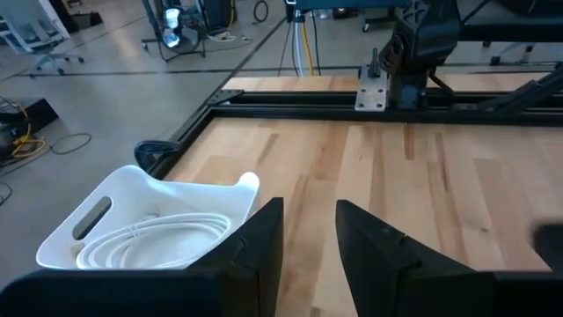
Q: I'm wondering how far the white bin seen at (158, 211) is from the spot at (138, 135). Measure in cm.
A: ~220.4 cm
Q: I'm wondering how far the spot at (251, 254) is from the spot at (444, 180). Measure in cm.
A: ~36.8 cm
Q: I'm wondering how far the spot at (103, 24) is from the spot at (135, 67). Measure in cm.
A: ~257.2 cm
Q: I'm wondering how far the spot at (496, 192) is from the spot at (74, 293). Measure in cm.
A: ~41.1 cm
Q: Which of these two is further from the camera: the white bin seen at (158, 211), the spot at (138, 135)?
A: The spot at (138, 135) is more distant.
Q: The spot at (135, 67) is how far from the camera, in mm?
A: Roughly 3647 mm from the viewpoint.
